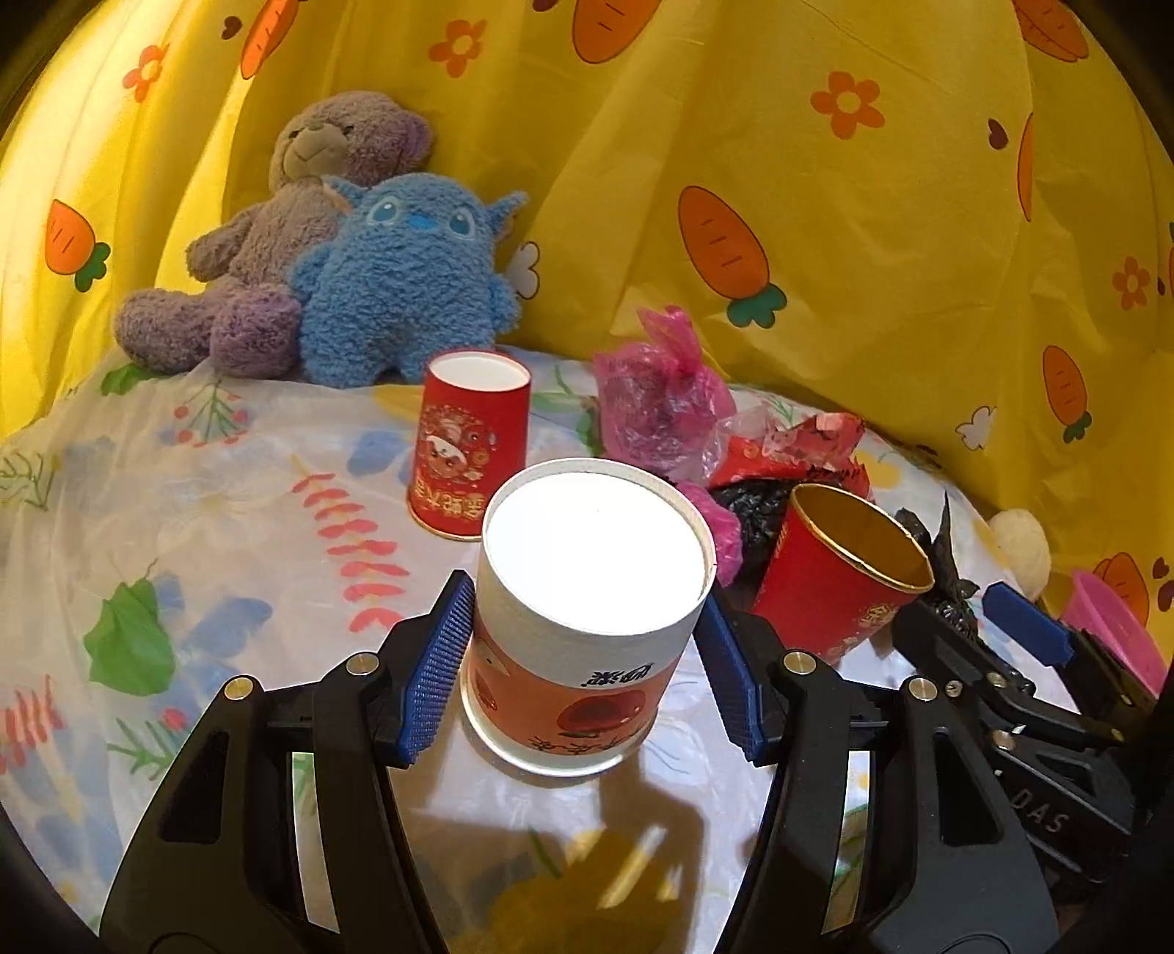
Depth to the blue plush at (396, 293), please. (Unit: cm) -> It's about 30.0 centimetres away.
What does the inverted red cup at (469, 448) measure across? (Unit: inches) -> Approximately 2.2 inches.
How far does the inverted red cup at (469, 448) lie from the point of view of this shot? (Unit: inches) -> It's roughly 8.1 inches from the lens.
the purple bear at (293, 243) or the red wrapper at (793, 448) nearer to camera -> The closer one is the red wrapper.
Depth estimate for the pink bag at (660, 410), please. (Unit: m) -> Close to 0.290 metres.
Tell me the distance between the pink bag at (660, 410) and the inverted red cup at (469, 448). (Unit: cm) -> Roughly 13.6 centimetres.
